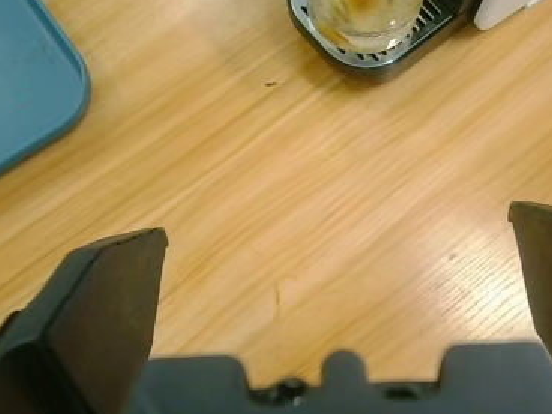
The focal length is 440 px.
Tell me the distance between the camera and the drip tray at (363, 66). In centimetres, please. Reply in plain English.
Looks like 26.2cm.
Where along the depth axis is point (390, 8), counting from the camera (centimetres)? Reply in plain English.
Point (390, 8) sits about 23.2cm away.
What's the depth of point (383, 278) in this frame (centimetres)? Reply in plain English.
24.9cm, roughly.
